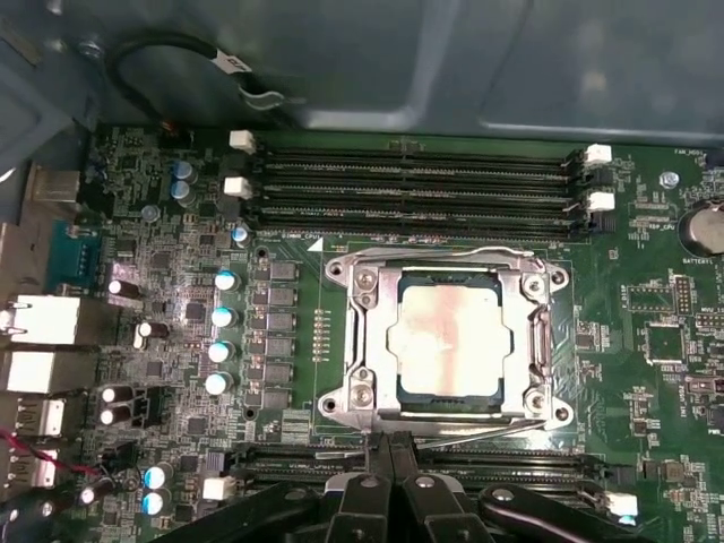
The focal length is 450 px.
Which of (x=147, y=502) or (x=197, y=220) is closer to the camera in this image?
(x=147, y=502)

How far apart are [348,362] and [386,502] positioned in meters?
0.08

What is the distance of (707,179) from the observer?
199mm

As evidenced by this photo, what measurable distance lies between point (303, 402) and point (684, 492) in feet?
0.51

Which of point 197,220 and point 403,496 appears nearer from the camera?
point 403,496

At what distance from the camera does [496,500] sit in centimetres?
10.5

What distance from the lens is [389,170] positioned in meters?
0.20

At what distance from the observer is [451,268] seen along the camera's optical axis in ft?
0.60

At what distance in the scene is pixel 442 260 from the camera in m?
0.19

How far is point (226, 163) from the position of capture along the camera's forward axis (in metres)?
0.20

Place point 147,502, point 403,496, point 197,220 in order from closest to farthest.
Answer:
point 403,496, point 147,502, point 197,220

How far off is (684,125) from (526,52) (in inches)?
3.63

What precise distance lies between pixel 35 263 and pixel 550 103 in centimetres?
20.9

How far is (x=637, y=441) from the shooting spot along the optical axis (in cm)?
18.0

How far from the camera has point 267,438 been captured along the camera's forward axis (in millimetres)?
179

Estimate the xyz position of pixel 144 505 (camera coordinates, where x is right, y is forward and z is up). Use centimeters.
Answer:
(-8.1, 16.6, -8.6)

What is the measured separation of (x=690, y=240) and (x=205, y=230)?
20.8 cm

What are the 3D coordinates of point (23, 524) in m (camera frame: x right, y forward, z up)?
(-0.123, 0.163, -0.091)

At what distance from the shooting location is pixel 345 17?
13.8 centimetres

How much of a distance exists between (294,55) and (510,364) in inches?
5.55

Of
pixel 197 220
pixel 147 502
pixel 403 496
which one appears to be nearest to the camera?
pixel 403 496

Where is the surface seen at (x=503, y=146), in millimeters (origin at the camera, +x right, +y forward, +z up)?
(64, 198, 58)
